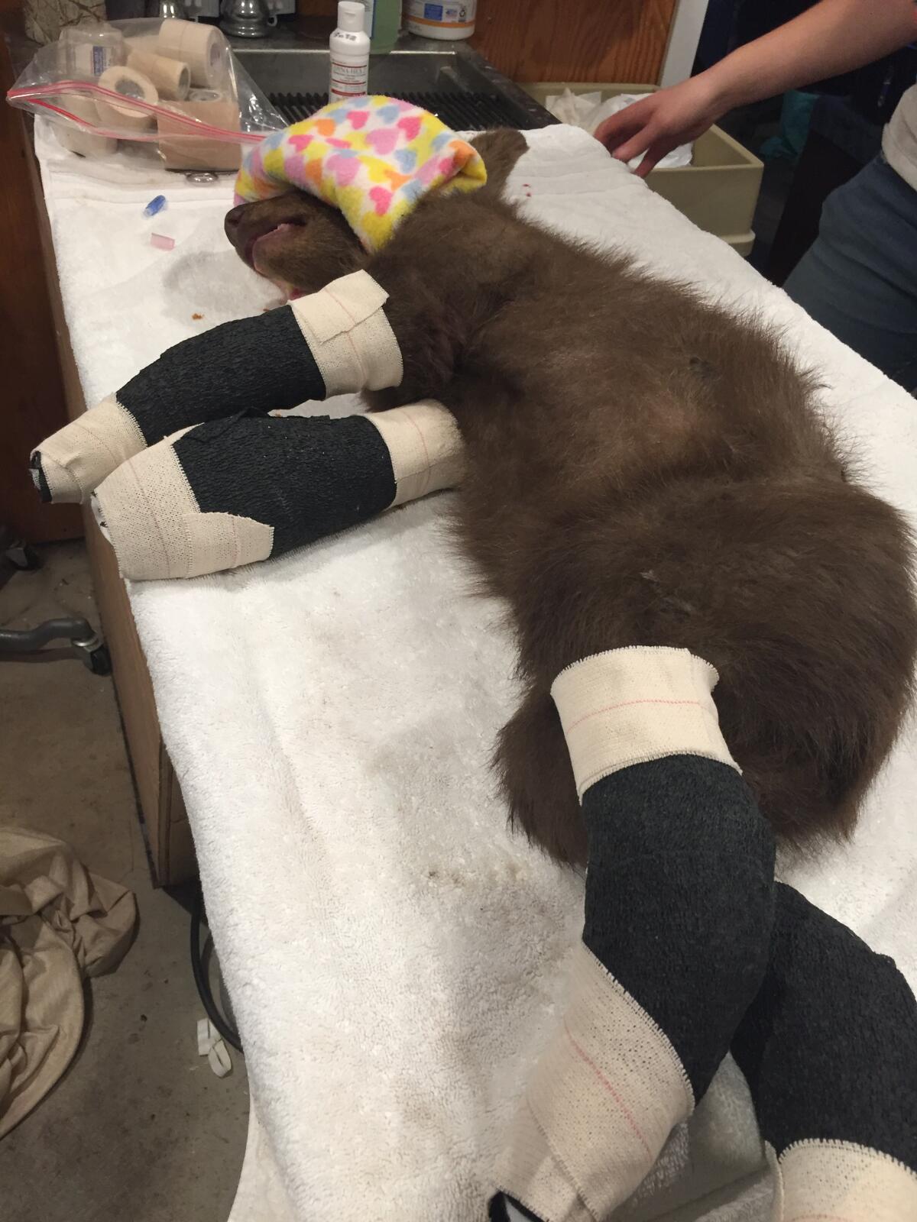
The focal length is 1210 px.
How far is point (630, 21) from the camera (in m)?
1.846
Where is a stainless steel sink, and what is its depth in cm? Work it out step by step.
Position in the image: (391, 75)
Opposite edges: (235, 53), (553, 119)
Apparent size = √((553 − 235)² + (119 − 53)²) = 325 px
Physical size ≈ 44.7 cm
Depth = focal length × physical size ÷ apparent size = 1210 × 44.7 ÷ 325 = 166.4 cm
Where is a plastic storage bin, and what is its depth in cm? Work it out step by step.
Position in the image: (697, 181)
Opposite edges: (523, 83), (753, 215)
Apparent size = √((753 − 523)² + (215 − 83)²) = 265 px
Physical size ≈ 38.0 cm
Depth = focal length × physical size ÷ apparent size = 1210 × 38.0 ÷ 265 = 173.5 cm
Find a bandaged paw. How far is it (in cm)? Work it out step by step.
Position in the image: (229, 382)
Opposite edges: (34, 466), (383, 315)
Apparent size = √((383 − 34)² + (466 − 315)²) = 380 px
Physical size ≈ 32.5 cm
Depth = focal length × physical size ÷ apparent size = 1210 × 32.5 ÷ 380 = 103.5 cm
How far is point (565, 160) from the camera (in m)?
1.539
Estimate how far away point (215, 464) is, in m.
0.980
